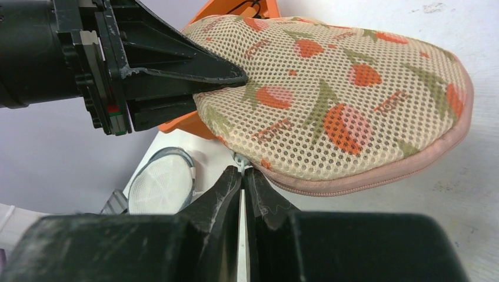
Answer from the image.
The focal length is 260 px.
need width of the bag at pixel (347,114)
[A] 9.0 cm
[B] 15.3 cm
B
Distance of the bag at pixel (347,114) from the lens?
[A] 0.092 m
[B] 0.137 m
B
